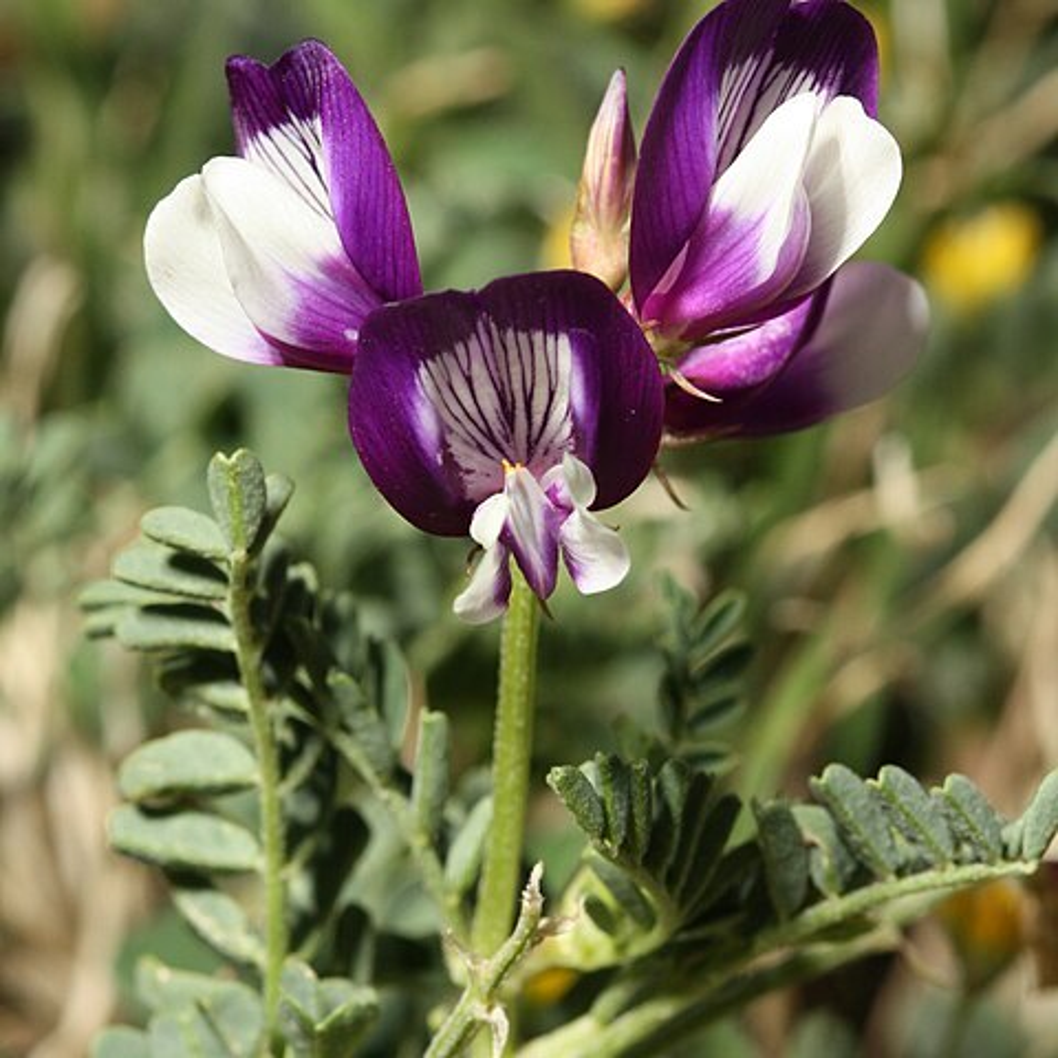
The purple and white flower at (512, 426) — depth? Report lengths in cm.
11.0 cm

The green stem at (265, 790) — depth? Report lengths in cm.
12.2 cm

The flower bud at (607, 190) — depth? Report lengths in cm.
11.4 cm

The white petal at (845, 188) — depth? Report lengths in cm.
11.0 cm

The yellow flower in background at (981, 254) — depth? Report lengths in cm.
21.0 cm

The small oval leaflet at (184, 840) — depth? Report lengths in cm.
12.8 cm

